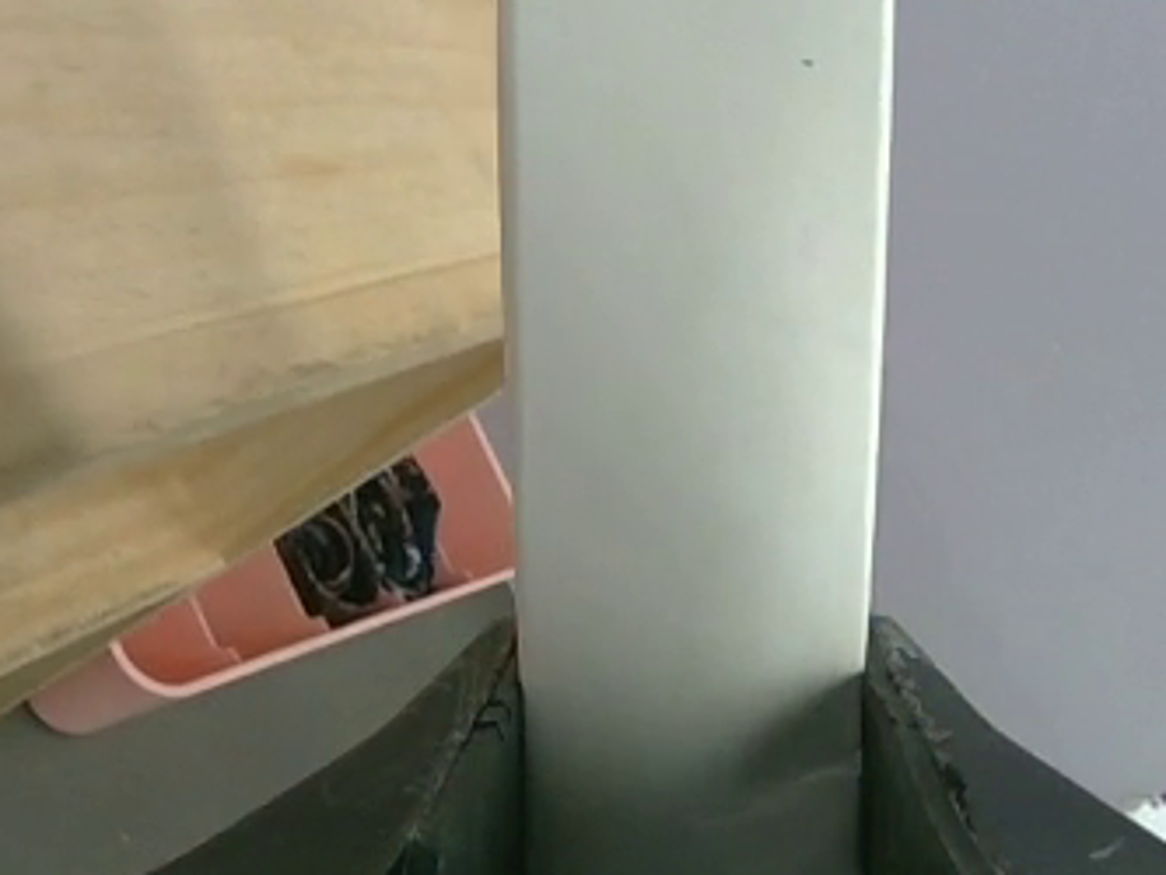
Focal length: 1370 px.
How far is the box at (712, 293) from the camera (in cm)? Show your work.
Actual span ≈ 3.2 cm
Opposite edges: (505, 293), (884, 293)
Apparent span = 884 - 505 = 379 px
Distance = focal length · actual span / apparent span = 1370 · 3.2 / 379 = 11.6 cm
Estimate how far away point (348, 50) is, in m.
0.267
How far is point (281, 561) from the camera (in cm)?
68.9
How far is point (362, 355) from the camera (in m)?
0.234
